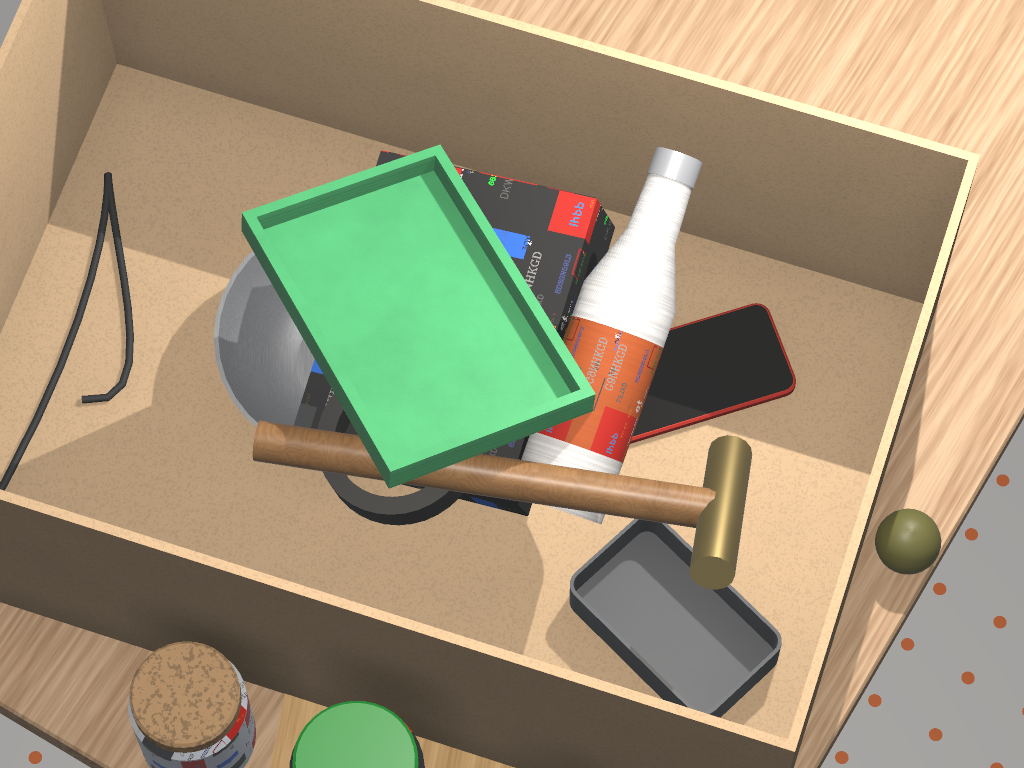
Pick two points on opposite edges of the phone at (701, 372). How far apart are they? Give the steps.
Real span ≈ 6.9 cm
Edges: (686, 323), (715, 417)
Apparent span = √((715 - 686)² + (417 - 323)²) = 98 px
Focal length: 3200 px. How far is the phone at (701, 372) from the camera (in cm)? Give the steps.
Depth = focal length · real span / apparent span = 3200 · 6.9 / 98 = 225.3 cm
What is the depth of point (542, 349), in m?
1.96
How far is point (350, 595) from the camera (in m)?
2.09
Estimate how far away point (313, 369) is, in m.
2.02
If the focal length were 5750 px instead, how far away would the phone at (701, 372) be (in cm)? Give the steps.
Depth = focal length · real span / apparent span = 5750 · 6.9 / 98 = 404.8 cm
